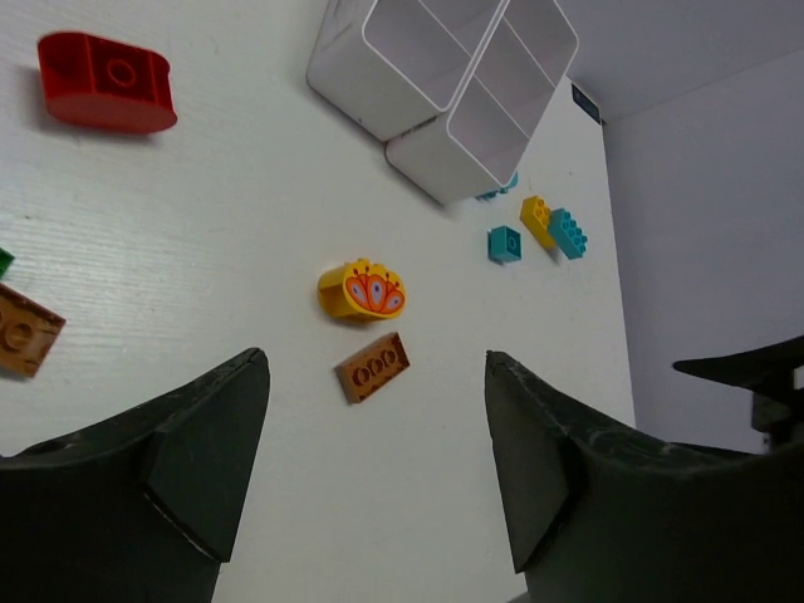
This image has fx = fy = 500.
Which sideways direction, left or right, would not bring the gripper nearer to the red lego at (107, 84) as the camera sees it?
(a) right
(b) left
(a) right
Which side of the red lego at (107, 84) would I tap, right or left as seen in the image, to move it closer to the orange-brown brick at (378, 363)?
(a) left
(b) right
(a) left
Pushing a blind up over this picture from the bottom, which disappears first: the red lego at (107, 84) or the orange-brown brick at (378, 363)?
(a) the orange-brown brick
(b) the red lego
(a) the orange-brown brick
First claim: the orange-brown brick at (378, 363) is not nearer the camera than the red lego at (107, 84). Second claim: the red lego at (107, 84) is not nearer the camera than the orange-brown brick at (378, 363). Which is mistaken, the first claim or the second claim?
(a) the second claim
(b) the first claim
(a) the second claim
Suppose the red lego at (107, 84) were placed in the orange-brown brick at (378, 363)'s spot. Would it appear smaller in the camera image than it does now?
(a) yes
(b) no
(a) yes
